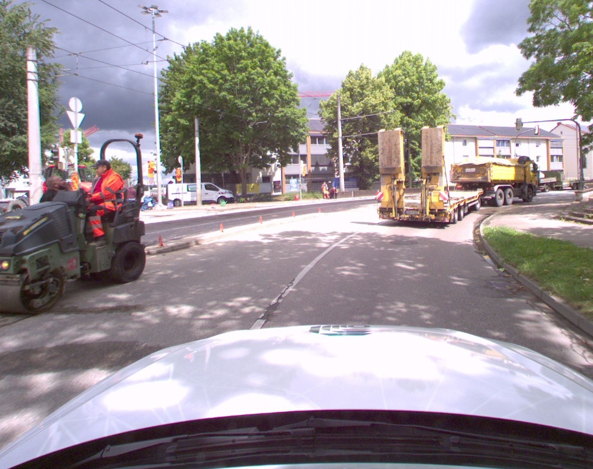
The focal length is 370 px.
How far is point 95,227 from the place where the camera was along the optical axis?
605 cm

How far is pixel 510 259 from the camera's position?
6545 millimetres

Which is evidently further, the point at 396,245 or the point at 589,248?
the point at 396,245

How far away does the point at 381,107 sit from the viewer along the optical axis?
37952mm

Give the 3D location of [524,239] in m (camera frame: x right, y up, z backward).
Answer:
(5.28, -0.13, -8.25)

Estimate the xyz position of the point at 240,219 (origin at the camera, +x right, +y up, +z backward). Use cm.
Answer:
(-247, 72, -1708)

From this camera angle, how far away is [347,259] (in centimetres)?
771

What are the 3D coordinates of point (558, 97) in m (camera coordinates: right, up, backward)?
(16.28, 8.32, -20.78)

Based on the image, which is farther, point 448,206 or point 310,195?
point 310,195

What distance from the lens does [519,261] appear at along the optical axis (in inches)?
246

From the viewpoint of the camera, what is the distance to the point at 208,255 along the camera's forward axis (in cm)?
861

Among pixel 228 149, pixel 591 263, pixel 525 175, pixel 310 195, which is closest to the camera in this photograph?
pixel 591 263

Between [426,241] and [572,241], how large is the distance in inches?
131

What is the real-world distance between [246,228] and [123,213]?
20.9ft

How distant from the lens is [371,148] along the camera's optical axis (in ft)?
128

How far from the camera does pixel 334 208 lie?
23.3m

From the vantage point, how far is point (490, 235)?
9.26 m

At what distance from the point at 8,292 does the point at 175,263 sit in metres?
3.18

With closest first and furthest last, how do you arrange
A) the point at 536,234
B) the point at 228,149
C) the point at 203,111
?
the point at 536,234, the point at 203,111, the point at 228,149

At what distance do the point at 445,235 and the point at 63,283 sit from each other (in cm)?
940

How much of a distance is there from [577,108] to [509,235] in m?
16.0

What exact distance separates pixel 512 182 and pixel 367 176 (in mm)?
20641

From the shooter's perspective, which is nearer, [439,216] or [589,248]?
[589,248]
